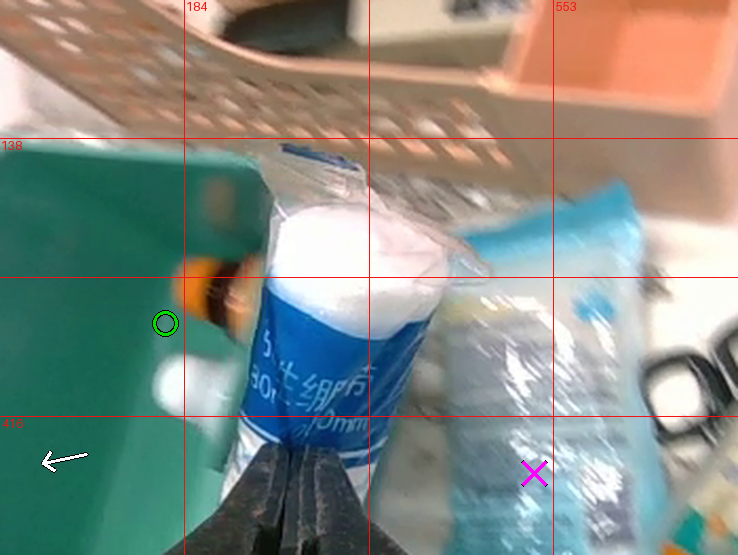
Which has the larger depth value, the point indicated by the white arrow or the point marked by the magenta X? the point indicated by the white arrow
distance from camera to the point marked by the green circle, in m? around 0.402 meters
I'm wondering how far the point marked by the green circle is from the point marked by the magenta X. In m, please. around 0.198 meters
